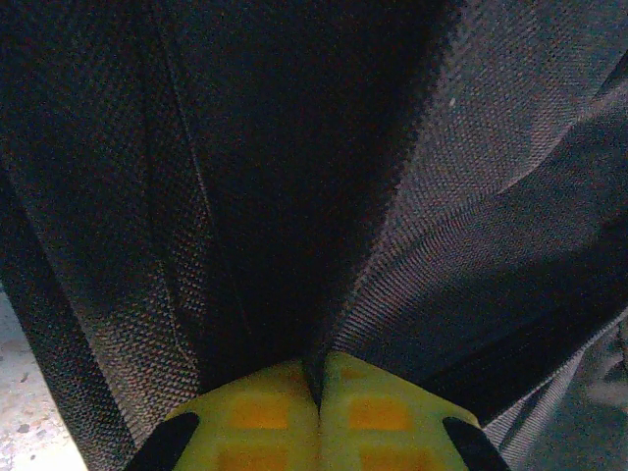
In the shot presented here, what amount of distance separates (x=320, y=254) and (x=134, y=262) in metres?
0.042

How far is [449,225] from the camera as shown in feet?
0.388

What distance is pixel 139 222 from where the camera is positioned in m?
0.071

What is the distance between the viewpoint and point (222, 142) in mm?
76

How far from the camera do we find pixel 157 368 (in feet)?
0.253

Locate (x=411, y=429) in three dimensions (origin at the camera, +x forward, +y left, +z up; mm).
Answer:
(60, -16, -31)

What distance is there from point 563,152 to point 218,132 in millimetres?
141

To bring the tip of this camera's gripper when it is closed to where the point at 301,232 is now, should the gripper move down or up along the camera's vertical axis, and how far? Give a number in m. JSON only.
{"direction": "up", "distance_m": 0.035}

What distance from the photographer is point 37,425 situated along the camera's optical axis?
98 mm

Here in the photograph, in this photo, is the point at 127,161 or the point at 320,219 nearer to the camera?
the point at 127,161

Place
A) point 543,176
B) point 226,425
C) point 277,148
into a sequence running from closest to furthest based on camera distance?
point 226,425 < point 277,148 < point 543,176

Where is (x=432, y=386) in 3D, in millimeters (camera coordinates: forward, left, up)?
(125, -39, -50)

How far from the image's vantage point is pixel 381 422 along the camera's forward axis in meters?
0.063

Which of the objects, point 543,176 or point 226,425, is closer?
point 226,425

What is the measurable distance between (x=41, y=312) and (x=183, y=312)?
0.082ft

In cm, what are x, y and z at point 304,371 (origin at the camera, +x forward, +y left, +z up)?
(7.9, 0.2, -2.8)

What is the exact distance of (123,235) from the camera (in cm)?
7.1

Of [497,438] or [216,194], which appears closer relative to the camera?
[216,194]

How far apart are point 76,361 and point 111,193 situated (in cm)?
3.4

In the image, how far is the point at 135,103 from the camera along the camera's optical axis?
0.219 feet

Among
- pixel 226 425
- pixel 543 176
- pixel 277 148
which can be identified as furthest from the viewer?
pixel 543 176

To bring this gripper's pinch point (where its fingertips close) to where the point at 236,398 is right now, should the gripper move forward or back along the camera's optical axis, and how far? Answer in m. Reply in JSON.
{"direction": "back", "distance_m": 0.024}

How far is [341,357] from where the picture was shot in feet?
0.280

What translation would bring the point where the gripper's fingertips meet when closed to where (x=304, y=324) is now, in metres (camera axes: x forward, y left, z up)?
(0.001, 0.004, 0.012)

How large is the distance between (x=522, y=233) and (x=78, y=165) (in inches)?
5.62

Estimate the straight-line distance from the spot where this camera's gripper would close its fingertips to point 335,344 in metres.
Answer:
0.009

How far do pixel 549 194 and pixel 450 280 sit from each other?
0.203 ft
